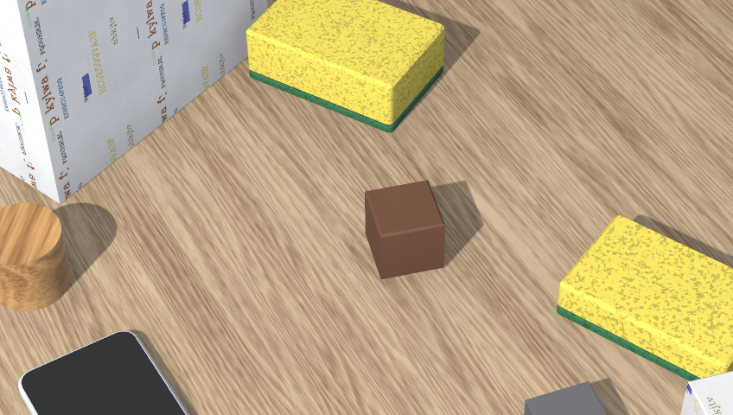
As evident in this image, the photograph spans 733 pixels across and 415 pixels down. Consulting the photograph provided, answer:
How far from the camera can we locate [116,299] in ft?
3.055

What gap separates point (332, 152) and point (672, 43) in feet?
0.822

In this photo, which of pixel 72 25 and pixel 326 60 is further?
pixel 326 60

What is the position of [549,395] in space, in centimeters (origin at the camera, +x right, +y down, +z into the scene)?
(9.7, 10.0, 85.3)

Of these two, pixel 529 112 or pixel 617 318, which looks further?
pixel 529 112

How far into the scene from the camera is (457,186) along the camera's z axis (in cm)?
99.2

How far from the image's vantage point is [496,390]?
882 millimetres

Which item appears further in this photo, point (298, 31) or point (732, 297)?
point (298, 31)

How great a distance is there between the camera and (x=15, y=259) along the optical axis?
2.949 feet

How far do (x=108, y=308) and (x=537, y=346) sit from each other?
0.247 m

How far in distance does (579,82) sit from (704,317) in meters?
0.231

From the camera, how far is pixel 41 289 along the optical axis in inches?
36.06

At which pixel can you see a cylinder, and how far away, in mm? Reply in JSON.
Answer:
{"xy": [31, 258], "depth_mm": 899}

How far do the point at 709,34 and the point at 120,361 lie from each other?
0.468 m

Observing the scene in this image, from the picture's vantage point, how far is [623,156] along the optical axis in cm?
100.9

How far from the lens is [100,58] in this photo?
952 millimetres

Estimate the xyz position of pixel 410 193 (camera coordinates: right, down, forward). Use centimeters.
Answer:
(2.5, -0.8, 93.5)

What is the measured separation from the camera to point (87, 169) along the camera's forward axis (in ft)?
3.253
